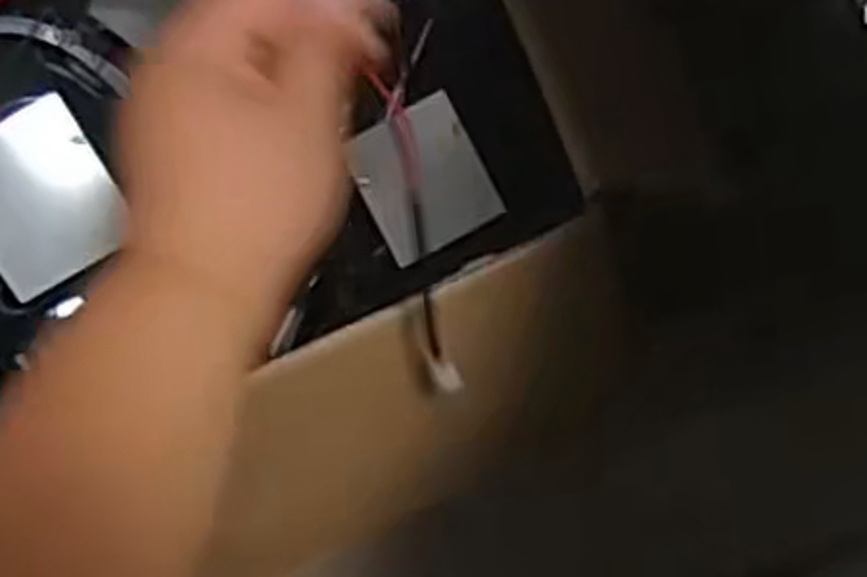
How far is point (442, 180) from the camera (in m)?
0.615
